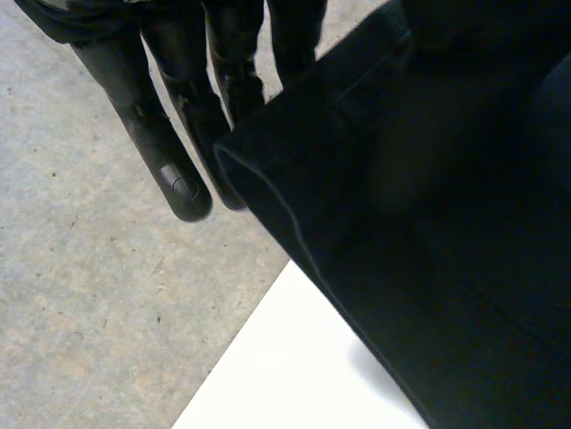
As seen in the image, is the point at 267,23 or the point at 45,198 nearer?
the point at 45,198

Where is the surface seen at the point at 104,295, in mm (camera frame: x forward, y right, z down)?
(450, -234, 101)

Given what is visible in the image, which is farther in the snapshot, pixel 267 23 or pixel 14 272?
pixel 267 23

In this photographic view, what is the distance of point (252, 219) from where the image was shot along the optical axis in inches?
19.81

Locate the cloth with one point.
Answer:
[428,224]

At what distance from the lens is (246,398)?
1.019 feet

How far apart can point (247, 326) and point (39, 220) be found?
296 millimetres

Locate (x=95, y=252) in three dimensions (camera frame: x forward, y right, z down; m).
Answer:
(0.449, -0.247, 0.045)

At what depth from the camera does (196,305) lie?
478 millimetres

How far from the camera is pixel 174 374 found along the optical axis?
466 millimetres

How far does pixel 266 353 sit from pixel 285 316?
42mm

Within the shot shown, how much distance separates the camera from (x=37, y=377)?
1.397 feet

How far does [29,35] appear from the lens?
445mm

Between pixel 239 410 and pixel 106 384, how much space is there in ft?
0.783

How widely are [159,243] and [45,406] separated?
237 mm

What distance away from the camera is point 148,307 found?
0.462 meters

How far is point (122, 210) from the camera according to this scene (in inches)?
18.13
